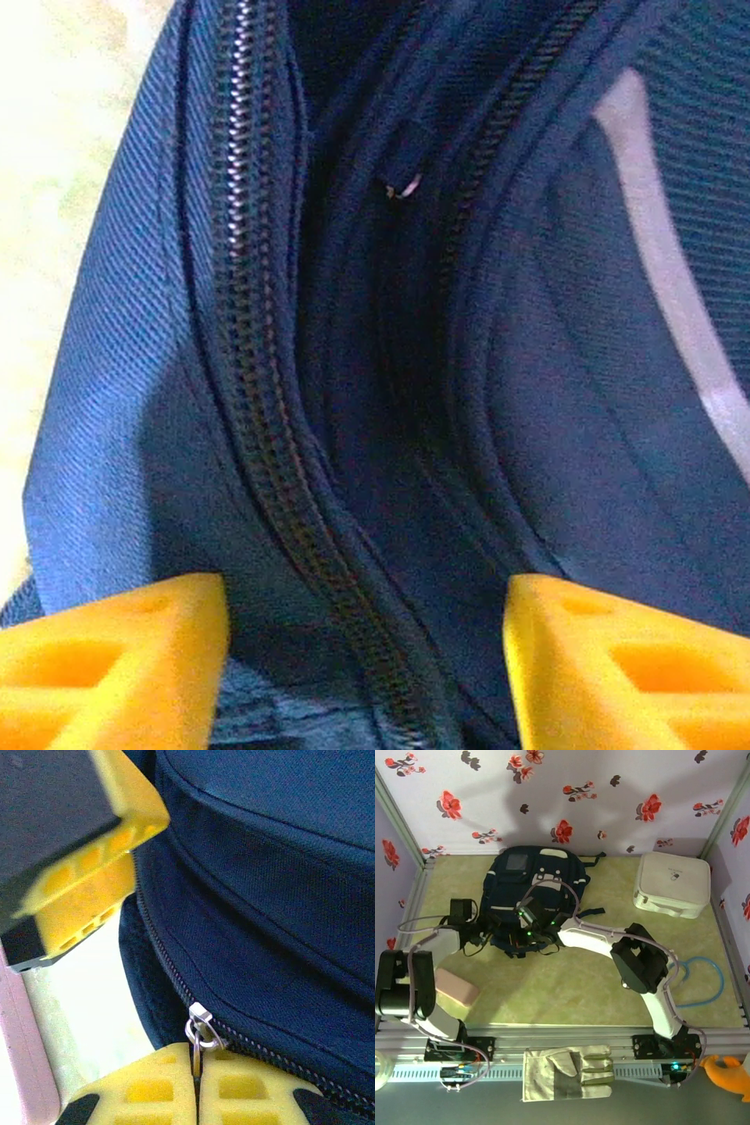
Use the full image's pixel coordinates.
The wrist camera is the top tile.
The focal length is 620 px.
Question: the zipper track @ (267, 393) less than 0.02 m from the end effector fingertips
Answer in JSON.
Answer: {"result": false}

